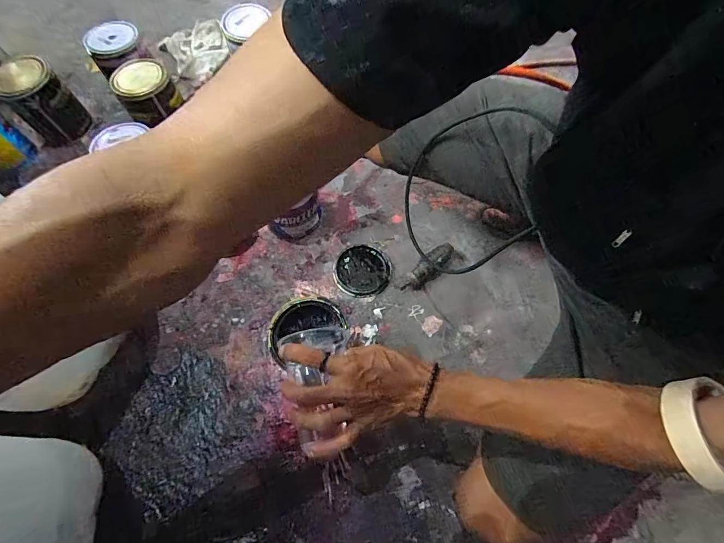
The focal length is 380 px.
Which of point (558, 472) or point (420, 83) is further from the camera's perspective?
point (558, 472)

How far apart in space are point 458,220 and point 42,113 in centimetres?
85.6

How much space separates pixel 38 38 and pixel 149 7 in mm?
286

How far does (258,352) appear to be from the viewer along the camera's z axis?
62.7 centimetres

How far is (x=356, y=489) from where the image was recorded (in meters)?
0.541

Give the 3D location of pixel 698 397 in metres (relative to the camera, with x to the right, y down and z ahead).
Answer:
(0.286, 0.107, 0.321)

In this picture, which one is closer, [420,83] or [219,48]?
[420,83]

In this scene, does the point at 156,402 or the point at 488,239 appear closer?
the point at 156,402

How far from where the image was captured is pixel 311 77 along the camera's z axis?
15.3 cm

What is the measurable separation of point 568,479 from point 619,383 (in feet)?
0.399

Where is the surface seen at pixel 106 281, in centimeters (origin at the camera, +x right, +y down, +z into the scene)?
(-12.6, 0.5, 18.6)

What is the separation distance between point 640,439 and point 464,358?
0.306 metres

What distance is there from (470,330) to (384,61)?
559 mm

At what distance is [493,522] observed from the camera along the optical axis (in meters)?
0.437

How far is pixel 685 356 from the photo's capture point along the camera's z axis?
350 mm

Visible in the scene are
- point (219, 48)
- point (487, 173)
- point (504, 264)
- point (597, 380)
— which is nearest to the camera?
point (597, 380)

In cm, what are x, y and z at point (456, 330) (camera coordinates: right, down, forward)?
(16.1, 10.1, 64.7)

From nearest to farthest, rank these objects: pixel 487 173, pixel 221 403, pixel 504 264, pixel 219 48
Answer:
pixel 487 173, pixel 221 403, pixel 504 264, pixel 219 48

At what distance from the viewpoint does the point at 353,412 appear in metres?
0.392

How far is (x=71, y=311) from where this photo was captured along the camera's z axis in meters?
0.187

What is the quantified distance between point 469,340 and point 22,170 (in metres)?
0.952

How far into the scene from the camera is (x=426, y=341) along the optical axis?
63.5cm

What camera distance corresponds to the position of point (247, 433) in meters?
0.574
